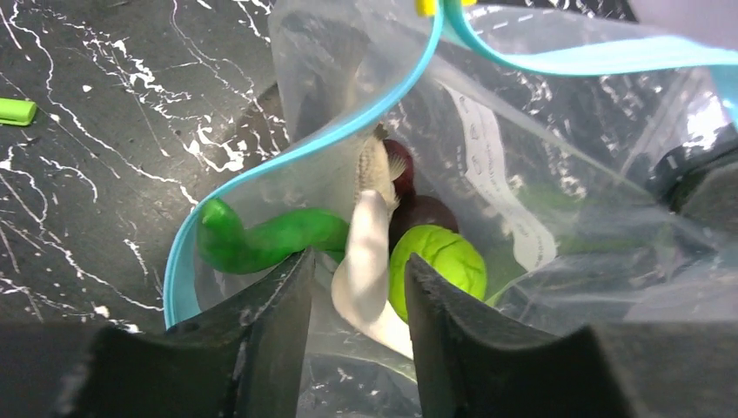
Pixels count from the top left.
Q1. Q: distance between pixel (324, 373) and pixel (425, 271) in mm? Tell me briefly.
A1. It's about 221 millimetres.

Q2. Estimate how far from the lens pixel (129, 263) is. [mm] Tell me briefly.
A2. I'd say 250 millimetres.

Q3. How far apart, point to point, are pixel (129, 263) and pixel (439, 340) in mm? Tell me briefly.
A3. Just about 240 millimetres.

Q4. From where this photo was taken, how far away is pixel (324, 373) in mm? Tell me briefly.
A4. It's 304 millimetres away.

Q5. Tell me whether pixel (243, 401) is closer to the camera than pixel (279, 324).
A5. yes

